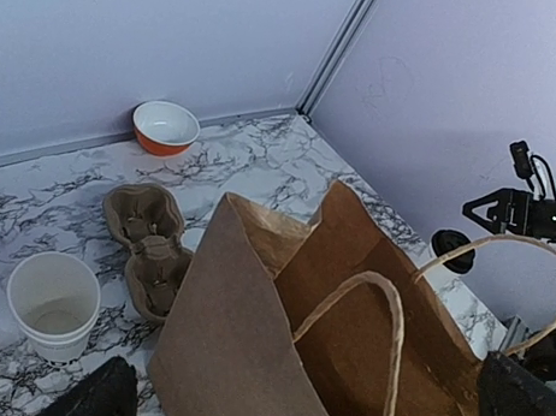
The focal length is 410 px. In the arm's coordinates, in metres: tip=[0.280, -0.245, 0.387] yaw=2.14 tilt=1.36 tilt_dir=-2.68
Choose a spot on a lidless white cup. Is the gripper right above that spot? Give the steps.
Lidless white cup: pixel (52, 289)
Going straight down, the gripper lands: below the picture
Offset right in the picture ≈ -0.139 m
Offset up in the picture ≈ 0.160 m
Picture right, in the arm's axes = (cos(yaw), sin(yaw)) = (cos(2.14), sin(2.14)) = (-0.539, 0.842)
Picture up, in the arm's axes = (-sin(yaw), cos(yaw)) = (-0.842, -0.539)
Move = offset right · picture right + offset up · picture up = -0.139 · (-0.539, 0.842) + 0.160 · (-0.842, -0.539) = (-0.060, -0.203) m
New position = tip + move = (0.280, -0.245) + (-0.060, -0.203) = (0.220, -0.448) m
Length of the move = √((-0.060)² + (-0.203)²) = 0.212 m
Lined up (within 0.02 m)? 0.212 ≥ 0.02, so no
